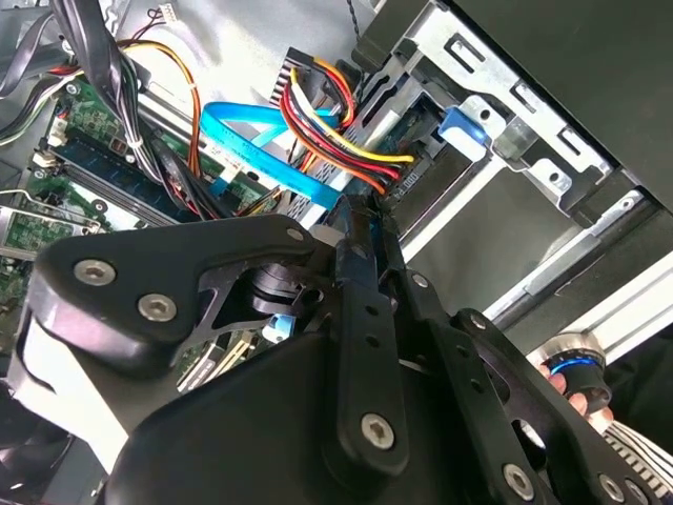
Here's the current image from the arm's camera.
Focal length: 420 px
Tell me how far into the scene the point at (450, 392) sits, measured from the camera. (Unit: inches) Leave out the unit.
3.2
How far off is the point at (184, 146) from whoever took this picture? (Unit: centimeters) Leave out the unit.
29.4
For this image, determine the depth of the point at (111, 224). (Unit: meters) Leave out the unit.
0.321
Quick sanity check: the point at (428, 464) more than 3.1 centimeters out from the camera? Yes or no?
yes
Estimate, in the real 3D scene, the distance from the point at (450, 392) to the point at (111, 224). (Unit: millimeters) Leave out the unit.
313
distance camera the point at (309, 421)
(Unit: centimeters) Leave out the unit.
6.7
